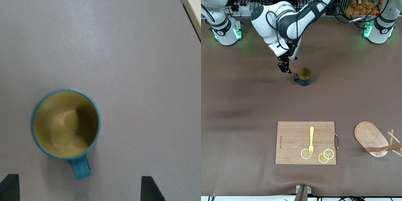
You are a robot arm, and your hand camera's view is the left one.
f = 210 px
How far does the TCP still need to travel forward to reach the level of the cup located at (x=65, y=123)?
~16.9cm

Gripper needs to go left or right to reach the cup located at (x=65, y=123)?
Left

